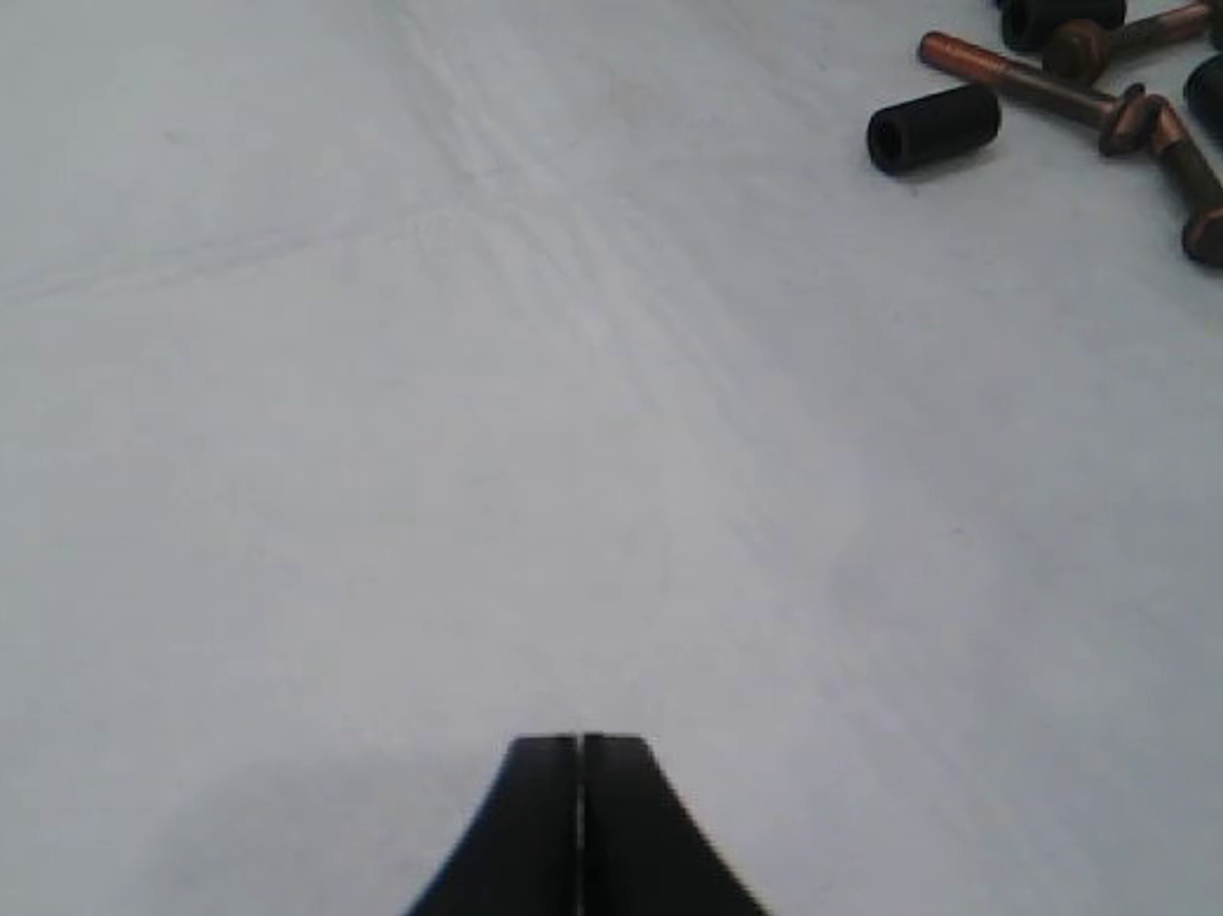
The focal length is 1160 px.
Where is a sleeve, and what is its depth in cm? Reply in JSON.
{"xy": [933, 130], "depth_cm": 33.0}
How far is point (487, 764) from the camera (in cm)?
21.6
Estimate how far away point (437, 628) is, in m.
0.234
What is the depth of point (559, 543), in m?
0.248
